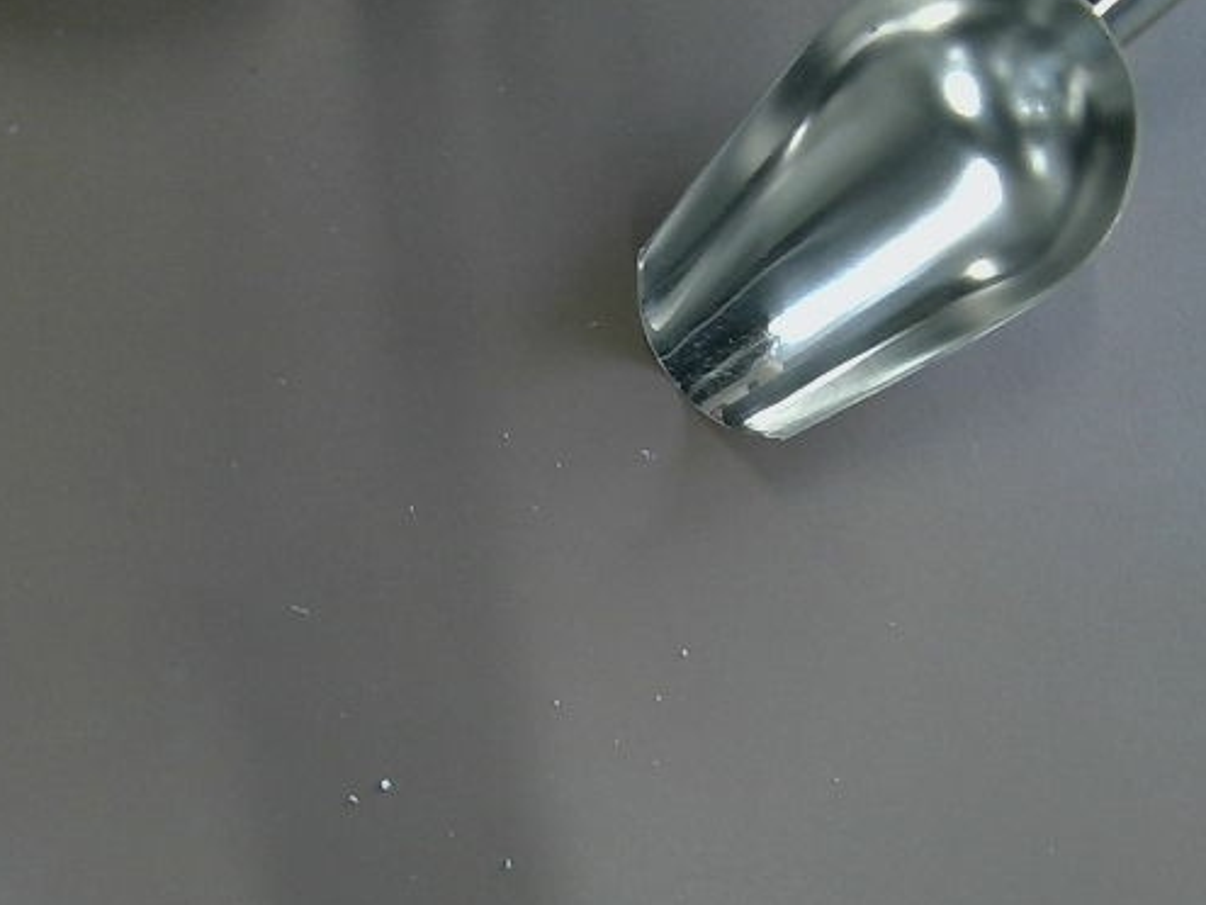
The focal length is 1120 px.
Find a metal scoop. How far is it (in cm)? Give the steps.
Location: (903, 183)
Edge pixels: (824, 28), (1069, 272)
Span in pixels = √((1069 − 824)² + (272 − 28)²) = 346 px
Actual span ≈ 9.5 cm
Depth = focal length × actual span ÷ span in pixels = 1120 × 9.5 ÷ 346 = 30.8 cm
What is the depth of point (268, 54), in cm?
34.9
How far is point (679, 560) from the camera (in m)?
0.35
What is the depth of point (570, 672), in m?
0.35
